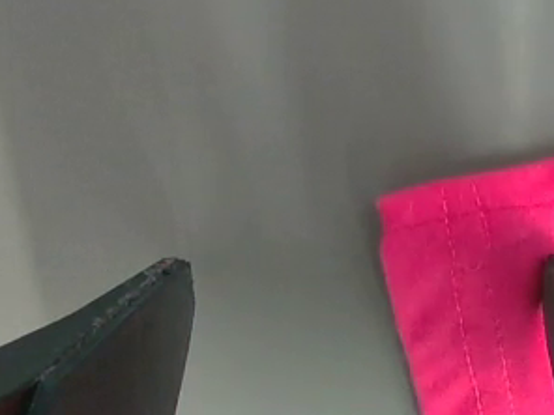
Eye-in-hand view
Input: distance from camera to the point at (388,2)?
[A] 13.5 cm
[B] 6.3 cm
Output: A
Input: Quick one: depth of the point at (332,301)?
[A] 6.0 cm
[B] 9.8 cm
[C] 15.8 cm
[D] 3.7 cm
Output: C
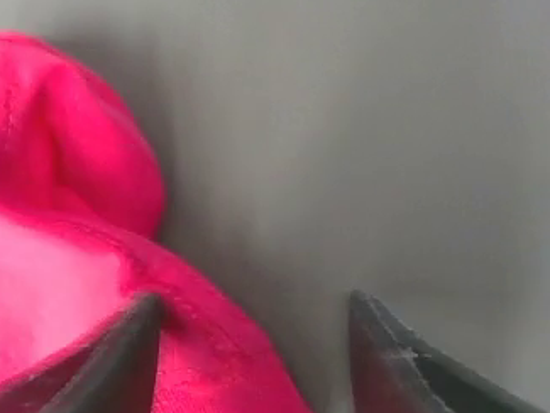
Input: distance from camera to the point at (335,396)?
[A] 16.0 cm
[B] 7.9 cm
[C] 32.7 cm
Output: A
Input: Quick one: depth of the point at (176,286)?
[A] 7.8 cm
[B] 2.6 cm
[C] 4.5 cm
[D] 13.4 cm
Output: D
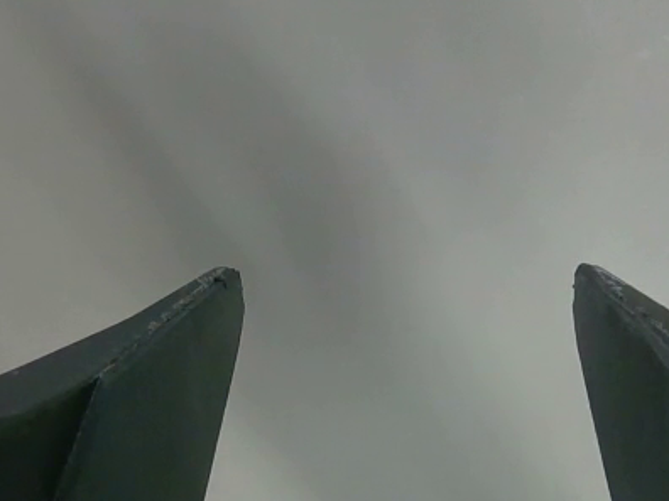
Input: distance from camera to the point at (293,5)?
[A] 11.3 cm
[B] 3.4 cm
[C] 6.2 cm
[D] 20.6 cm
Output: D
Input: Quick one: depth of the point at (215,208)?
[A] 12.5 cm
[B] 6.7 cm
[C] 23.5 cm
[D] 3.5 cm
Output: C
